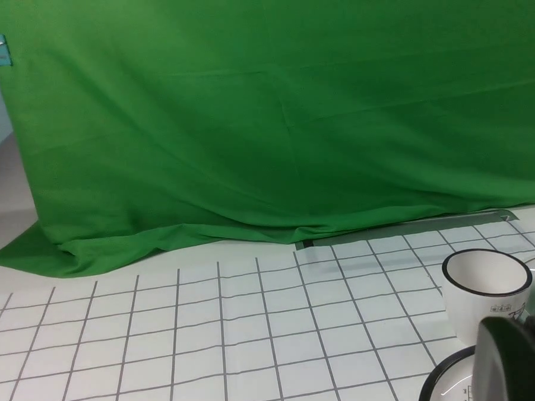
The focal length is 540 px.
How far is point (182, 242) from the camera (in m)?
0.691
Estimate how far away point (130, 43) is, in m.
0.595
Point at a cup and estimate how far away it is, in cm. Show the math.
Location: (479, 266)
Edge pixels: (446, 309), (522, 262)
Size in the image = √((522 − 446)² + (309 − 262)²) = 89 px
Real size ≈ 8.2 cm
Distance from the camera = focal length × real size / size in the image = 540 × 8.2 / 89 = 49.8 cm
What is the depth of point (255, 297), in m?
0.594
